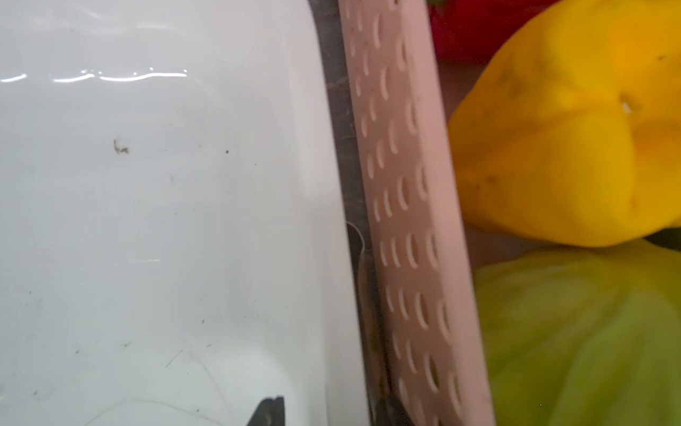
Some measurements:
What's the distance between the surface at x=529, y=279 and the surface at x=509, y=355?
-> 0.021 m
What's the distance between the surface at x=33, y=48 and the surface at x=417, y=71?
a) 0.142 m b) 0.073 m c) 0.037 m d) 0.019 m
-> a
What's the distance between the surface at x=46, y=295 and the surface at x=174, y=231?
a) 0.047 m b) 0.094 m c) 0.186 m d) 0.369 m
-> a
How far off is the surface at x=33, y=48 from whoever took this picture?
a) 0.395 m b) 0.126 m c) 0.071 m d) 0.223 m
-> b
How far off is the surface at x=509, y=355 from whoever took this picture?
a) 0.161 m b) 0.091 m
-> b
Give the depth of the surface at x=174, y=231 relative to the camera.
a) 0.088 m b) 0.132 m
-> b
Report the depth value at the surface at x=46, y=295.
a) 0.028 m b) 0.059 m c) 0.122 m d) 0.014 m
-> c
